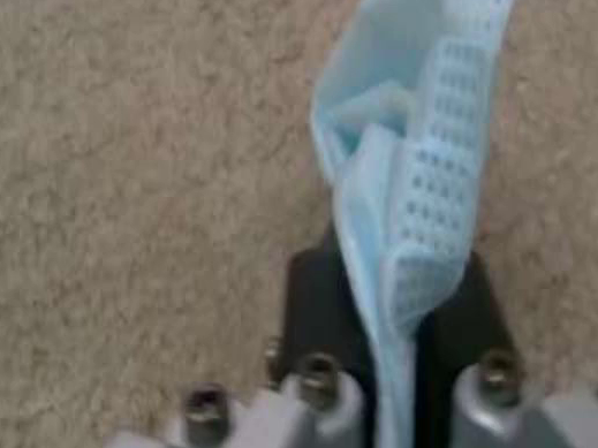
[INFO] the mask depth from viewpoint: 98mm
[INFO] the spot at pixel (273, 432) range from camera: 78mm
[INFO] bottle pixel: Can't see any bottle
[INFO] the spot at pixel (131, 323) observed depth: 131mm
